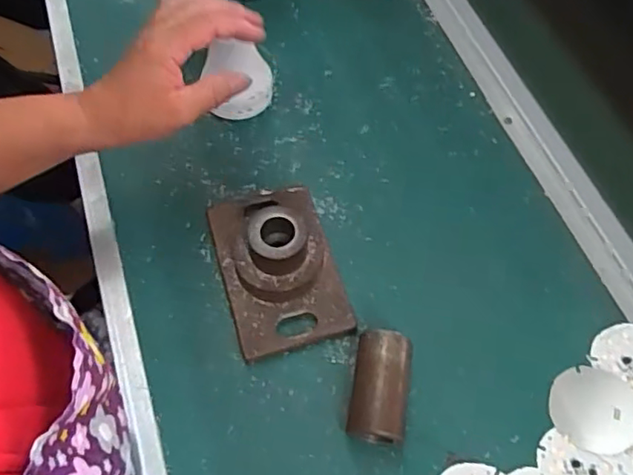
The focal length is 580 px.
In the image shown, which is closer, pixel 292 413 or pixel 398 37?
pixel 292 413

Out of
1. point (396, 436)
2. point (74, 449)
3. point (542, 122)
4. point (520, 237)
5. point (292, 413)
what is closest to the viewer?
point (74, 449)

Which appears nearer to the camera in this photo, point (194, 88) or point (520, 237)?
point (194, 88)

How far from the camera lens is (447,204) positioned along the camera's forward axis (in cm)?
51.0

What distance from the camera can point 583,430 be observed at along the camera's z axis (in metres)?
0.411

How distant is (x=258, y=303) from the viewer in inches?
17.57

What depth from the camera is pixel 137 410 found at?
404mm

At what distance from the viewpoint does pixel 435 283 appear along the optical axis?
0.472 m

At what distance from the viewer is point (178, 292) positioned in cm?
46.3

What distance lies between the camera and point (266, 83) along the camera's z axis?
21.32 inches

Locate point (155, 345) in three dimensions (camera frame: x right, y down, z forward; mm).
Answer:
(-122, 82, 442)

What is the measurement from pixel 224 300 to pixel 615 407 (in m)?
0.299

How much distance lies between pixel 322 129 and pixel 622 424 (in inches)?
13.43

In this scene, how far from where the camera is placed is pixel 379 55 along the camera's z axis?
588mm

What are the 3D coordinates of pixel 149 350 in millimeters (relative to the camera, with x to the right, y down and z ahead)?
(-126, 85, 439)

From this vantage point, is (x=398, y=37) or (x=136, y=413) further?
(x=398, y=37)

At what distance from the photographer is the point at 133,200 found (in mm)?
499

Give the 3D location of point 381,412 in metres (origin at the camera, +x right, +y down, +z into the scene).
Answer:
(0.042, 0.114, 0.381)

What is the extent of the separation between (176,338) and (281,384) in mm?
90

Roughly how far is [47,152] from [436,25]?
16.39 inches

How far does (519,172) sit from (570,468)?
0.828 feet

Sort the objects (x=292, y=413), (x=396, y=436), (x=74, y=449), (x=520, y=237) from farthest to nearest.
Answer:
(x=520, y=237) > (x=292, y=413) > (x=396, y=436) > (x=74, y=449)

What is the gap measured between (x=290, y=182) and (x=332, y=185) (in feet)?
0.121
